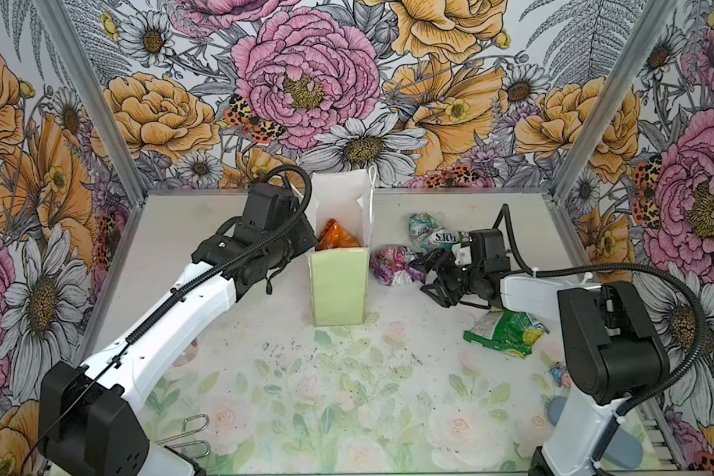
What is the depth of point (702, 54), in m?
0.804
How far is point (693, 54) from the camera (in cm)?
82.0
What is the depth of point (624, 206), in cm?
101.6
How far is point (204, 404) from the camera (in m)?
0.869
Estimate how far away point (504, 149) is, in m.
1.177
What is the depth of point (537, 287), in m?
0.650
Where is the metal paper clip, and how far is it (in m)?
(173, 440), 0.826 m
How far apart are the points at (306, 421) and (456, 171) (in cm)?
77.6
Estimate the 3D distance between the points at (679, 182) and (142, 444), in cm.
100.4
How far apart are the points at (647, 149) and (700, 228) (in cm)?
21.4
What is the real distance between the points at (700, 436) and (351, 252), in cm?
72.7
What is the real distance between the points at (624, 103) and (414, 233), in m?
0.560
